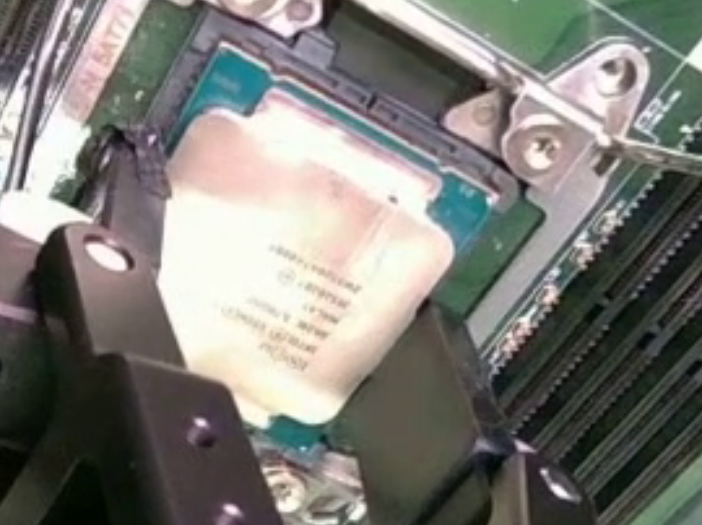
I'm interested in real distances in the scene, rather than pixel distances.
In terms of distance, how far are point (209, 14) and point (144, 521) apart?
0.269 ft

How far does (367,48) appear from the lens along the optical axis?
146mm

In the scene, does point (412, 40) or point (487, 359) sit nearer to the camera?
point (412, 40)

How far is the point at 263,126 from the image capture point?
0.14 meters

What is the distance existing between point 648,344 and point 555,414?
0.02m

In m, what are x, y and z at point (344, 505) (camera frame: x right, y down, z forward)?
(-0.001, 0.043, 0.181)

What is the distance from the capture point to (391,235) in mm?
149

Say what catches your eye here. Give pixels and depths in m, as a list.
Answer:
- socket (378, 118): 0.147 m
- cpu (308, 263): 0.150 m

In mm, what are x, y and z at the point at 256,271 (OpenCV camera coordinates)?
(-14, 1, 150)

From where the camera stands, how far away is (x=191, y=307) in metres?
0.15

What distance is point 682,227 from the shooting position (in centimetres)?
16.3

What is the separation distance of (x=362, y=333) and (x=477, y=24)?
47 mm

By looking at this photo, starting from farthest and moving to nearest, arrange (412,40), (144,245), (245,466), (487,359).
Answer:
(487,359) > (412,40) > (144,245) > (245,466)

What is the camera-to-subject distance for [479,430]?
5.10 inches

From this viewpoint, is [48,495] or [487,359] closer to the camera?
[48,495]

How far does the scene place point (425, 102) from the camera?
0.15m

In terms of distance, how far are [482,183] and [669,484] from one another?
0.237ft

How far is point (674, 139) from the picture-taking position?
15.9 cm
